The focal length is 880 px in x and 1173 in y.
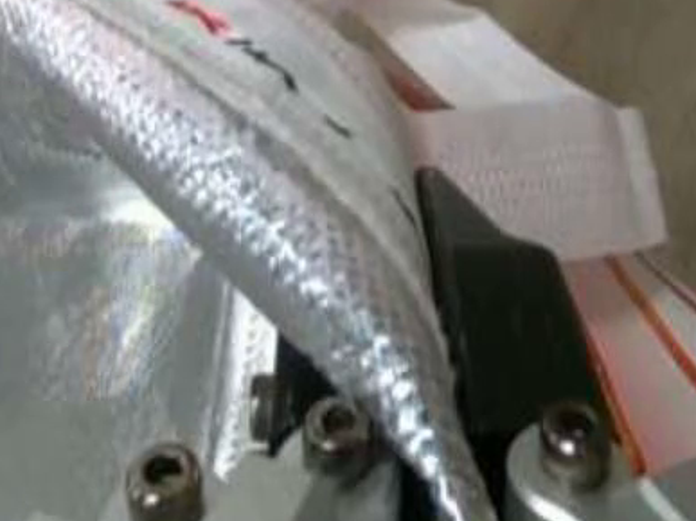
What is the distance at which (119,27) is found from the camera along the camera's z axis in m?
0.120

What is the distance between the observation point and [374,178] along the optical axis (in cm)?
11.9

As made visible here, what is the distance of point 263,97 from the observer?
0.118m

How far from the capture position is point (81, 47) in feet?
0.387

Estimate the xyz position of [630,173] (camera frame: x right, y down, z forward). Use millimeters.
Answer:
(55, -13, 170)

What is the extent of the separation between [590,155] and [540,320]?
0.214ft

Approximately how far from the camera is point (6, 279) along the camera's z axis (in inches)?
8.16

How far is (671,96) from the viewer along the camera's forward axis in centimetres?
91.5

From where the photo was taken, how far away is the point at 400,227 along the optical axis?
4.55 inches

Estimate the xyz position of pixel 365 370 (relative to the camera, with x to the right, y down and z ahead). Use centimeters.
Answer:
(0.2, 0.9, 9.9)

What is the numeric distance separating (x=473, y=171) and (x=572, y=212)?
0.064 feet

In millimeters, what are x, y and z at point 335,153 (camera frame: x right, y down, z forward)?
(-2, -11, 117)

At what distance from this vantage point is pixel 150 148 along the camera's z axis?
0.362ft

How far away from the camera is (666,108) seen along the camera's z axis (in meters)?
0.911
